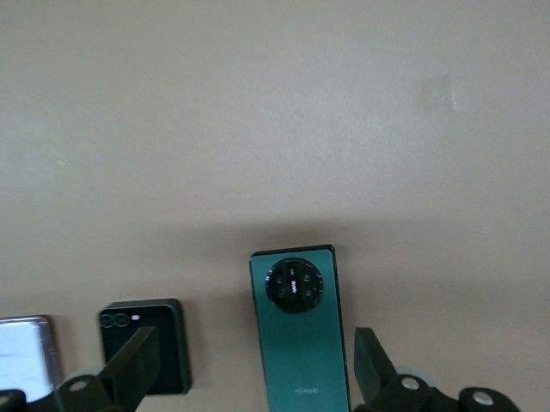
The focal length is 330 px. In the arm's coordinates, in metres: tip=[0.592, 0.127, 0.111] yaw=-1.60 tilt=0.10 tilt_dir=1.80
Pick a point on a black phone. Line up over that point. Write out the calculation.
Black phone: at (173, 354)
Spot straight below the gripper: (277, 271)
Gap right in the picture ≈ -0.092 m
Gap up in the picture ≈ -0.075 m
Picture right, in the arm's axes = (cos(yaw), sin(yaw)) = (cos(-1.60), sin(-1.60)) = (-0.029, -1.000)
Picture up, in the arm's axes = (-sin(yaw), cos(yaw)) = (1.000, -0.029)
Move = gap right × picture right + gap up × picture up = -0.092 × (-0.029, -1.000) + (-0.075) × (1.000, -0.029) = (-0.072, 0.094) m
New position = tip + move = (0.592, 0.127) + (-0.072, 0.094) = (0.520, 0.221) m
Distance to move = √((-0.072)² + 0.094²) = 0.118 m
Lined up before the move (within 0.02 m)? 0.118 ≥ 0.02, so no
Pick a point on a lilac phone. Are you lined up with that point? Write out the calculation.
Lilac phone: at (26, 352)
Spot straight below the gripper: (277, 271)
Gap right in the picture ≈ -0.224 m
Gap up in the picture ≈ -0.076 m
Picture right, in the arm's axes = (cos(yaw), sin(yaw)) = (cos(-1.60), sin(-1.60)) = (-0.029, -1.000)
Picture up, in the arm's axes = (-sin(yaw), cos(yaw)) = (1.000, -0.029)
Move = gap right × picture right + gap up × picture up = -0.224 × (-0.029, -1.000) + (-0.076) × (1.000, -0.029) = (-0.070, 0.226) m
New position = tip + move = (0.592, 0.127) + (-0.070, 0.226) = (0.522, 0.353) m
Distance to move = √((-0.070)² + 0.226²) = 0.237 m
Lined up (within 0.02 m)? 0.237 ≥ 0.02, so no
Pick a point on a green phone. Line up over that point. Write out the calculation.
Green phone: at (300, 326)
Spot straight below the gripper: (277, 271)
Gap right in the picture ≈ 0.018 m
Gap up in the picture ≈ -0.047 m
Picture right, in the arm's axes = (cos(yaw), sin(yaw)) = (cos(-1.60), sin(-1.60)) = (-0.029, -1.000)
Picture up, in the arm's axes = (-sin(yaw), cos(yaw)) = (1.000, -0.029)
Move = gap right × picture right + gap up × picture up = 0.018 × (-0.029, -1.000) + (-0.047) × (1.000, -0.029) = (-0.048, -0.017) m
New position = tip + move = (0.592, 0.127) + (-0.048, -0.017) = (0.544, 0.110) m
Distance to move = √((-0.048)² + (-0.017)²) = 0.051 m
Lined up before the move (within 0.02 m)? 0.051 ≥ 0.02, so no
